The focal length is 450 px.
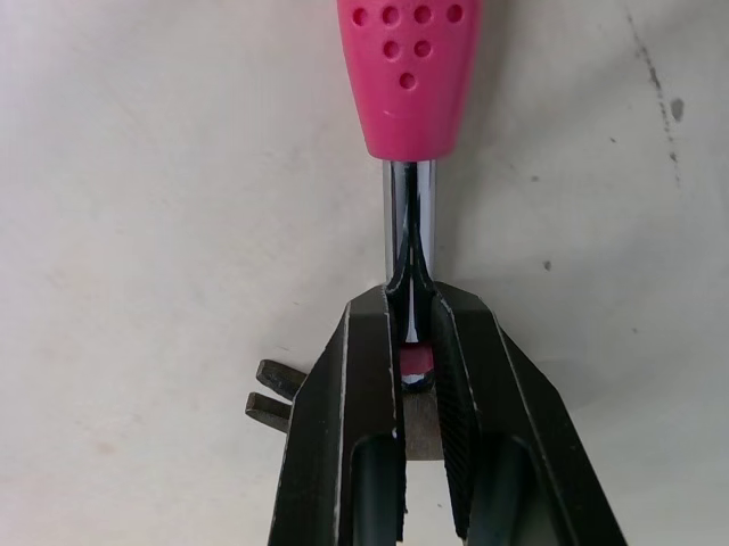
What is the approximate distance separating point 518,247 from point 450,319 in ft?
0.08

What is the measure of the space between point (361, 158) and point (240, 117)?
0.02 m

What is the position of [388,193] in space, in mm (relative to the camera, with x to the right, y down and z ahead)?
(5, -15, 86)

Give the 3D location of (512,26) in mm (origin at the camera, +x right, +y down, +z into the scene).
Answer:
(25, -41, 73)

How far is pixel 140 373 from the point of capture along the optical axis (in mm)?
113

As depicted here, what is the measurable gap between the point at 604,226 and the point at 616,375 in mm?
43

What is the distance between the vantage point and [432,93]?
0.07 m

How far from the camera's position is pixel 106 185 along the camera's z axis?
88 millimetres

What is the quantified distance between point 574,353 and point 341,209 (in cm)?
6.7

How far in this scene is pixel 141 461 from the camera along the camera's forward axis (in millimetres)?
130

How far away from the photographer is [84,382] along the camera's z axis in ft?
0.38

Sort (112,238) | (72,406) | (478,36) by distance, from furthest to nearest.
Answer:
(72,406) > (112,238) > (478,36)

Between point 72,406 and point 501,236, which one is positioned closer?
point 501,236

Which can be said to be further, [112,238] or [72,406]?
[72,406]

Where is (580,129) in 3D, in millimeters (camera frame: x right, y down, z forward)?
(40, -27, 81)

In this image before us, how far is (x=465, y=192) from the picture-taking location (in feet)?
0.28

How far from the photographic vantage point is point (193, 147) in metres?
0.08

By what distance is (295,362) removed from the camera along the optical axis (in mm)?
111

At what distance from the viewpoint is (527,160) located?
84mm

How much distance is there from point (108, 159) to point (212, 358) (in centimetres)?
5.1

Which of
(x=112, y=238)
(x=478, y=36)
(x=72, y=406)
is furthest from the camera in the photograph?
(x=72, y=406)

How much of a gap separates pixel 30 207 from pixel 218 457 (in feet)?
0.27
